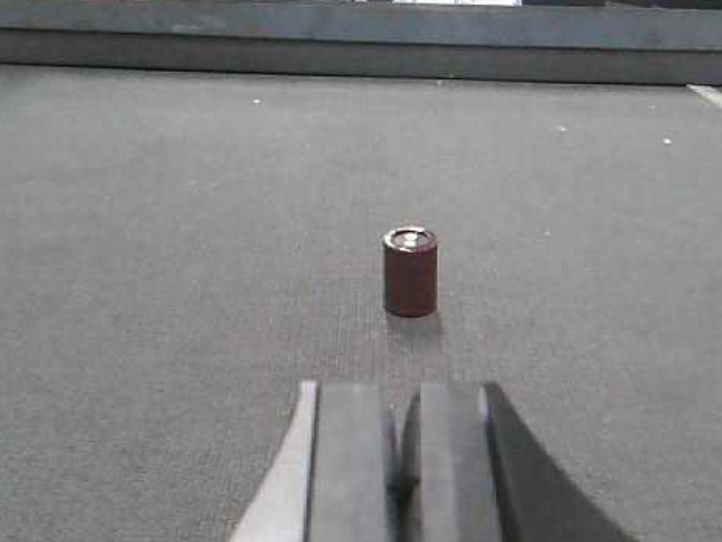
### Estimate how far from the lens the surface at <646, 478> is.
About 31.2 cm from the camera.

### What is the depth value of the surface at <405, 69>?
It's roughly 85.6 cm from the lens.

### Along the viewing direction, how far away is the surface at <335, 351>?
Estimated at 38.9 cm.

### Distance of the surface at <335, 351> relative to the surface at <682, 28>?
The distance is about 64.2 cm.

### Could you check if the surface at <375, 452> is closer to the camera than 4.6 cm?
no

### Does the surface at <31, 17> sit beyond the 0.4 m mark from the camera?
yes

